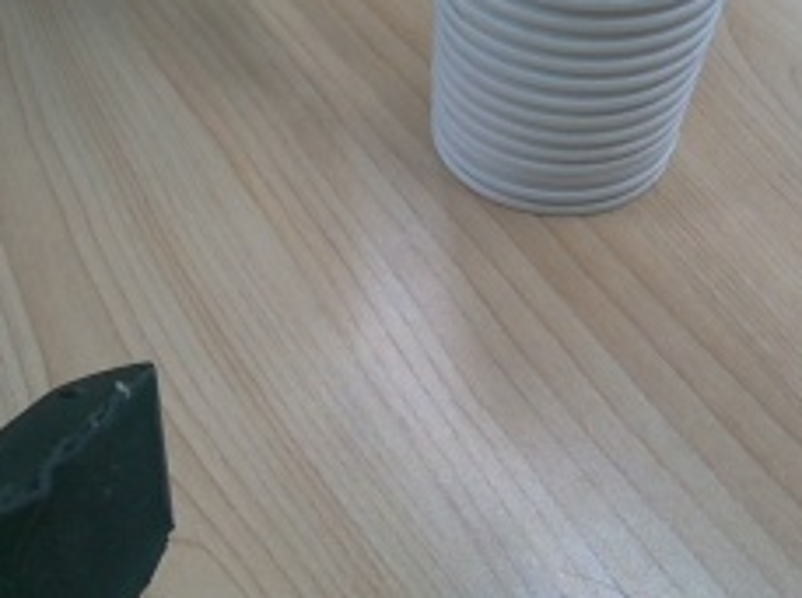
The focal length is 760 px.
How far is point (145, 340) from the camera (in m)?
0.190
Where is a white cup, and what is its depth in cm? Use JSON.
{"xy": [579, 8], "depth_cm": 16.1}
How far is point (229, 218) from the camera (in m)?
0.213
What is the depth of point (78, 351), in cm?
18.8
